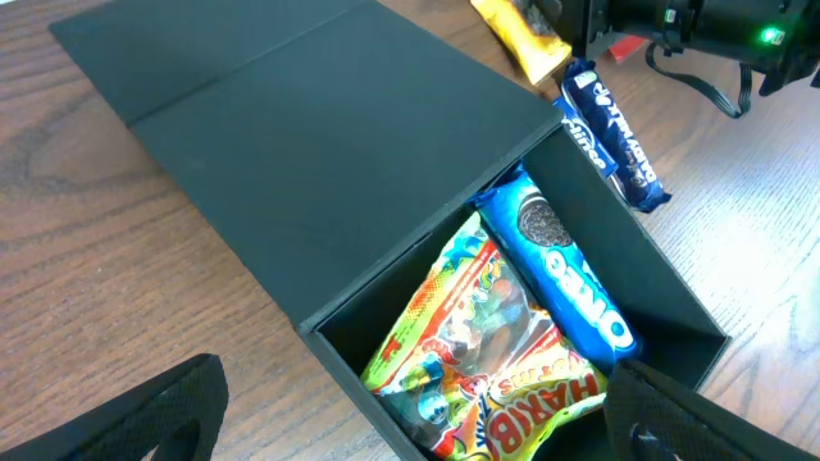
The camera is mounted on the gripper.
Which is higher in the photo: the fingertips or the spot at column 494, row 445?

The fingertips are higher in the photo.

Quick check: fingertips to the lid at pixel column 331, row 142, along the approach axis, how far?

0.170 m from the fingertips.

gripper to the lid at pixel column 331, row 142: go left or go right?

I'd say left.

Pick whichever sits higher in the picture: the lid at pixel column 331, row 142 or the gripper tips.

The lid at pixel column 331, row 142 is higher in the picture.

